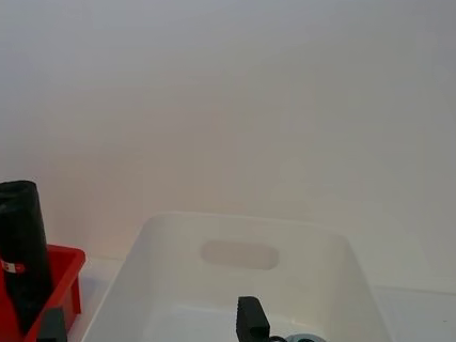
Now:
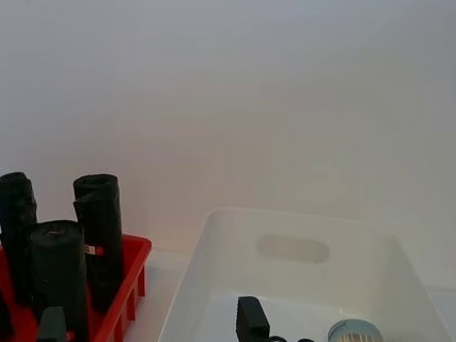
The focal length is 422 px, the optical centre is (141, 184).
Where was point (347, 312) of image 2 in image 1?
[299, 322]
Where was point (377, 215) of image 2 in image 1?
[330, 213]
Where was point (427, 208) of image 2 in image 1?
[381, 204]
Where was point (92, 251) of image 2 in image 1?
[12, 269]
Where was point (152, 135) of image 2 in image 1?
[86, 133]
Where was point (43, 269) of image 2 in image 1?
out of view
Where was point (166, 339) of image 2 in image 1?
out of view
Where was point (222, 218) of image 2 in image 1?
[161, 224]
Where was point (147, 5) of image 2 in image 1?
out of view
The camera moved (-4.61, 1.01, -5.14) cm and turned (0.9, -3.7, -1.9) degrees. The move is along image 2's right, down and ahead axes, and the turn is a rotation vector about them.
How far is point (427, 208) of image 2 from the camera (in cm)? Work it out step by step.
In image 1: (381, 204)
Lens distortion: small
Corrected for the turn = (381, 204) rotated by (-0.9, 3.7, 1.9) degrees = (418, 220)
Parallax in y = 220 - 208 = 12 px
Pixels from centre = 220 - 184 = 36 px
Depth = (focal length * move down - pixels from centre * move ahead) / parallax = (422 * 1.01 - 36 * (-5.14)) / 12 = (426.22 - (-185.04)) / 12 = 611.26 / 12 = 50.9 cm
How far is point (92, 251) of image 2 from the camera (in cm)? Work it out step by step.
In image 1: (12, 269)
Lens distortion: small
Corrected for the turn = (12, 269) rotated by (-0.9, 3.7, 1.9) degrees = (38, 271)
Parallax in x = 38 - 92 = -54 px
Pixels from centre = 38 - 141 = -103 px
Depth = (focal length * move right - pixels from centre * move ahead) / parallax = (422 * (-4.61) - (-103) * (-5.14)) / (-54) = (-1945.42 - 529.42) / (-54) = -2474.84 / (-54) = 45.8 cm
